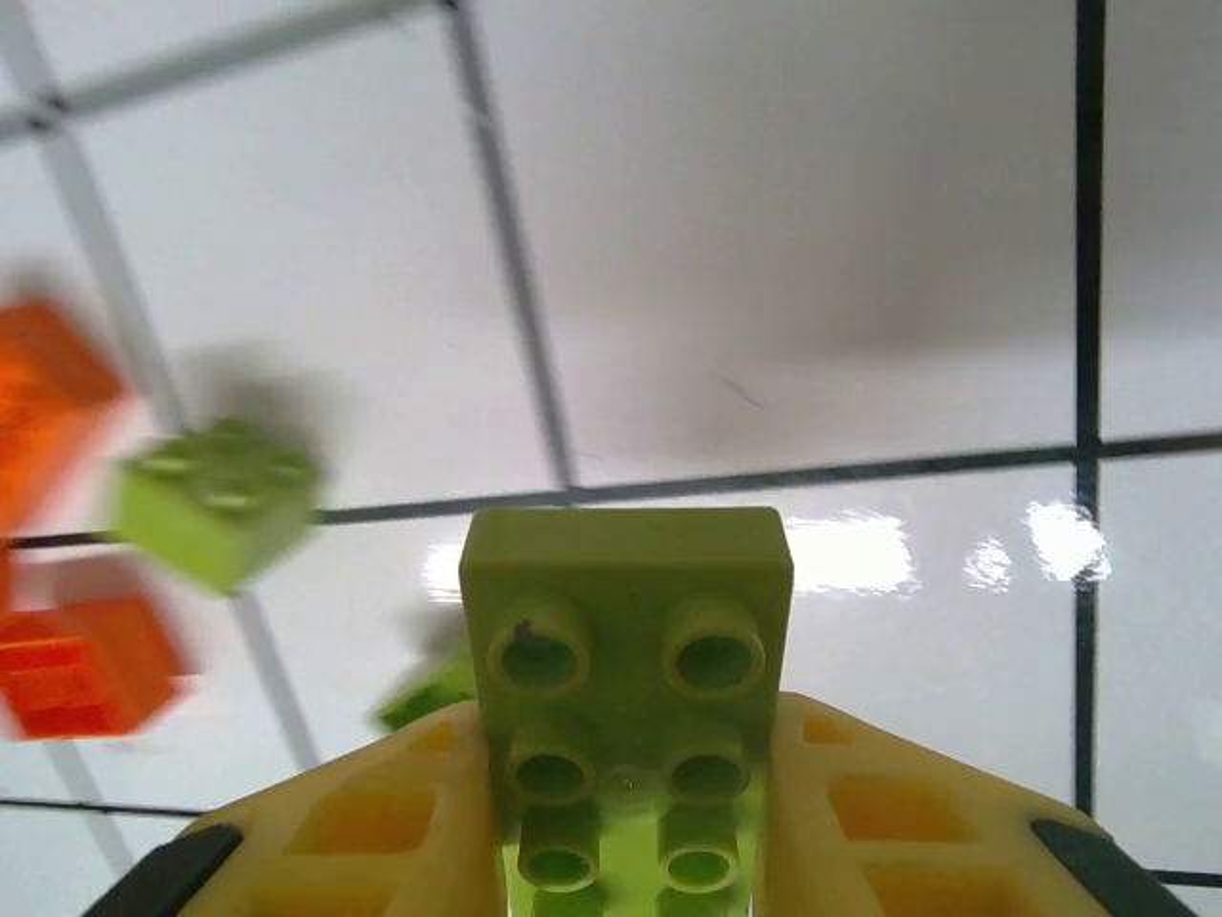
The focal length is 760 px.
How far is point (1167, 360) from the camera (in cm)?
12.6
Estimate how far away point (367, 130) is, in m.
0.147
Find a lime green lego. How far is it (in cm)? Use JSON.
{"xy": [625, 629], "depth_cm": 7.2}
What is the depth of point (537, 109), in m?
0.137
